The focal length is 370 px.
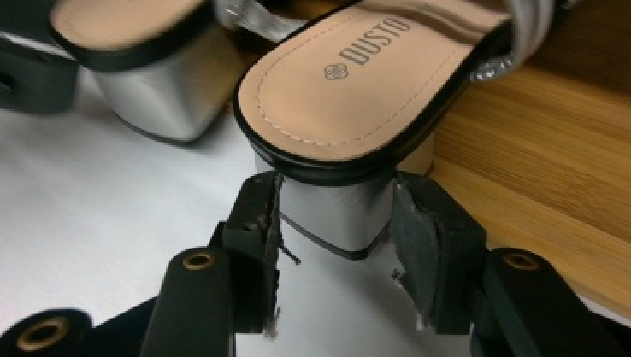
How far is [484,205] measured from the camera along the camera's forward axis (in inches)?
5.22

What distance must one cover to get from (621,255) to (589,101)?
0.214 ft

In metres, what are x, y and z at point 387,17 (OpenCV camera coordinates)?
(0.020, -0.045, 0.103)

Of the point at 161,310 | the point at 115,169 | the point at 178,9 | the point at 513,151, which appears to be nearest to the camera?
the point at 161,310

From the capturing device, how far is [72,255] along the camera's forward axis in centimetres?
15.7

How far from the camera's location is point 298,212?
0.104 m

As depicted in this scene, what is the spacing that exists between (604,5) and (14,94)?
244mm

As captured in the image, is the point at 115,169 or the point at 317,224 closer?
the point at 317,224

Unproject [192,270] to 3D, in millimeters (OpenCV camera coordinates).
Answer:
(-21, 16, 63)

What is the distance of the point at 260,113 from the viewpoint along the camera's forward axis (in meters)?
0.082

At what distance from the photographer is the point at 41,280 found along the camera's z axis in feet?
0.502

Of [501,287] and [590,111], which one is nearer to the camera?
[501,287]

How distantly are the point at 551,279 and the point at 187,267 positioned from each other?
6.1cm

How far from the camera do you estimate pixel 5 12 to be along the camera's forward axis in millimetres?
136

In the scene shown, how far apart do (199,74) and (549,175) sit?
138 millimetres

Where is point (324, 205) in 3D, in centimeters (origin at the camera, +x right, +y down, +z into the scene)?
(0.2, 0.7, 9.2)

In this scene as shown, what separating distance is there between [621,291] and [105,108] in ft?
0.758

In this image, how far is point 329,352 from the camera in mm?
126

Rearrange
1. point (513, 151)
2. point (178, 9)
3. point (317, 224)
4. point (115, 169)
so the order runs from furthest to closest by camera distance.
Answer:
point (115, 169)
point (513, 151)
point (178, 9)
point (317, 224)

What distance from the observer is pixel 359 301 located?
133 millimetres

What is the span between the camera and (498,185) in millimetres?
135

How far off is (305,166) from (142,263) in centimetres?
10.9

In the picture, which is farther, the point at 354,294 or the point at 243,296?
the point at 354,294
